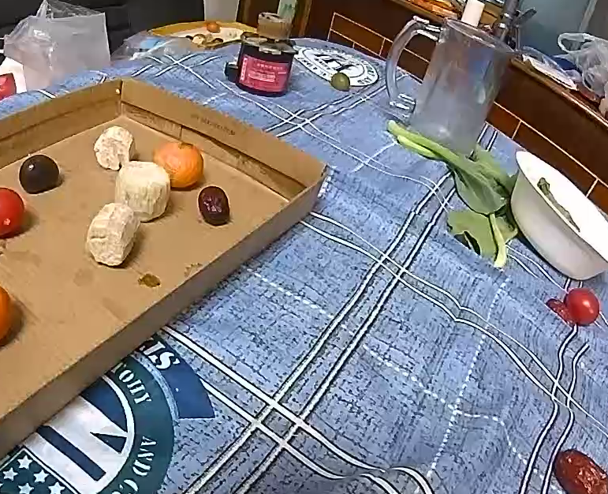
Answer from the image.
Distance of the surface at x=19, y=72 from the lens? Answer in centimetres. 74.7 centimetres
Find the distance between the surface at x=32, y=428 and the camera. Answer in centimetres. 16.8 centimetres
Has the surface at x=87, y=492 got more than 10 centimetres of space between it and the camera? yep
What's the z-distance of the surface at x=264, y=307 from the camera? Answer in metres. 0.273 metres
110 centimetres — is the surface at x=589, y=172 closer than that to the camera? yep
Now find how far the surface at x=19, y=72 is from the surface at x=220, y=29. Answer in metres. 0.703 metres
